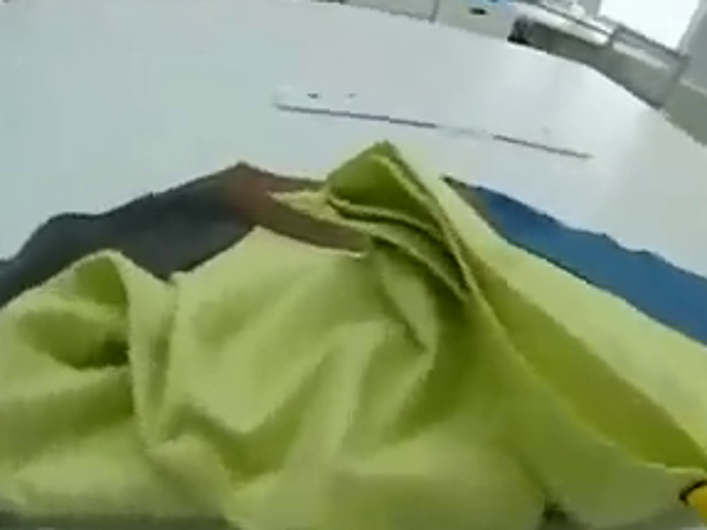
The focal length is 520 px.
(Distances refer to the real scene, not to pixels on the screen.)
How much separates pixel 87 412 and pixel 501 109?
49.0 cm

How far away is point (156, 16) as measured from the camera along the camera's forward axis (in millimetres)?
621

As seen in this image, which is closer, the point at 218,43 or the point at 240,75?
the point at 240,75

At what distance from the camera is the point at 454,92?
0.527 metres

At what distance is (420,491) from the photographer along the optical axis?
0.372ft

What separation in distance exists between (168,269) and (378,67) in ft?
1.340

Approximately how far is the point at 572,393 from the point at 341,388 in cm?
6.0

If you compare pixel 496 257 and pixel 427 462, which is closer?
pixel 427 462

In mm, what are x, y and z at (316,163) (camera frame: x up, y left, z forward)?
(62, 24, 318)

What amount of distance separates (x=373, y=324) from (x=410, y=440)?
0.131 ft

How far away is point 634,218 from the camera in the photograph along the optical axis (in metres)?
0.370

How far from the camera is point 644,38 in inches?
88.63

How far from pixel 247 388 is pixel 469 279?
0.065m

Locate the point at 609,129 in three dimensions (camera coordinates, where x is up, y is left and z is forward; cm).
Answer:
(18.8, -31.7, 60.1)

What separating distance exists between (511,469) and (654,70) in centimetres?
278.3

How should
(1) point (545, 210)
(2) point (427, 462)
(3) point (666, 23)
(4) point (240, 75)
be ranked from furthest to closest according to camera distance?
(3) point (666, 23), (4) point (240, 75), (1) point (545, 210), (2) point (427, 462)

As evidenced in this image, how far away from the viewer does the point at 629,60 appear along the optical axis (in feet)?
7.549

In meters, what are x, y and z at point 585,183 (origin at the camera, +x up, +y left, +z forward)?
(0.074, -0.189, 0.403)

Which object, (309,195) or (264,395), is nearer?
(264,395)

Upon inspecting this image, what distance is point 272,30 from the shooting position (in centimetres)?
61.5

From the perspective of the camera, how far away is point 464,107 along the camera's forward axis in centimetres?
48.7

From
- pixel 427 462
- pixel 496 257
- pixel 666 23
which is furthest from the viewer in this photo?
pixel 666 23

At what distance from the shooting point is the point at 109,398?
5.06 inches
